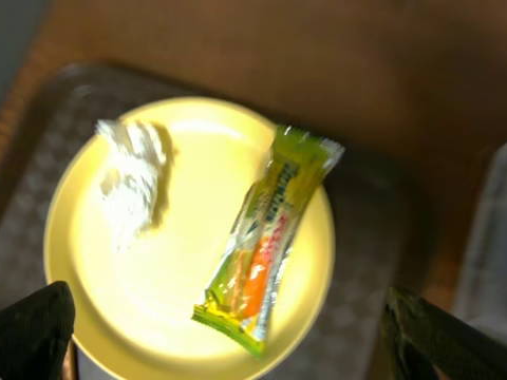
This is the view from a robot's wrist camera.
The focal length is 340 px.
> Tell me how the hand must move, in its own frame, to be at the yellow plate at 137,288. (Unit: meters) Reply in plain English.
The hand-frame displacement from the fingertips to the yellow plate at 137,288 is 0.058 meters left, 0.087 meters down and 0.111 meters forward.
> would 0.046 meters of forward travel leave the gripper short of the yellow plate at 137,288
yes
